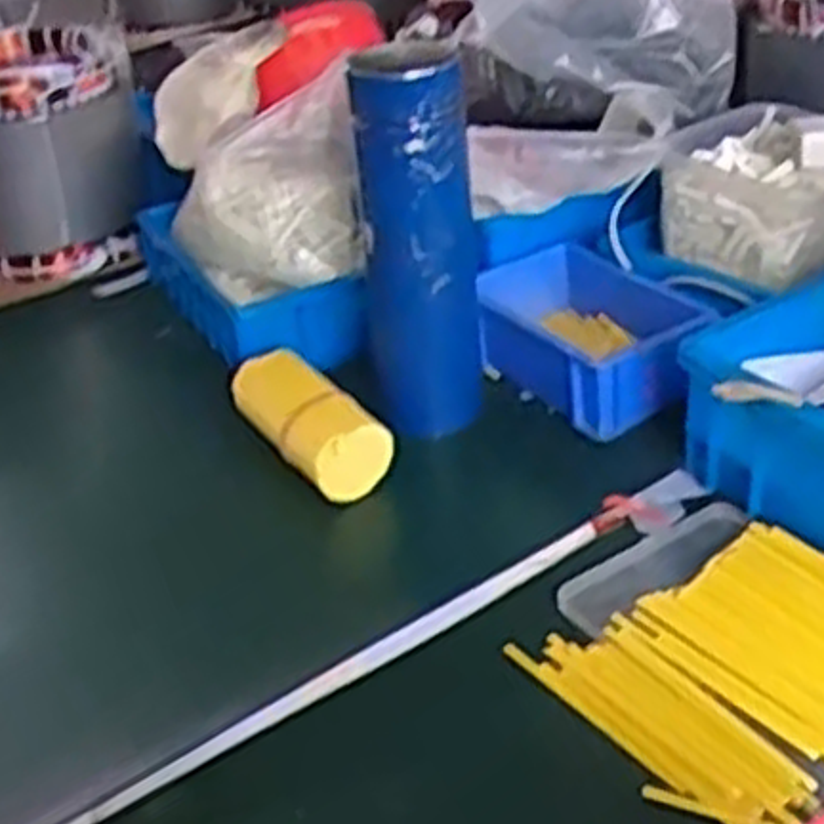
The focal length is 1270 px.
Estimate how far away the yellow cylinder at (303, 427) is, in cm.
71.9
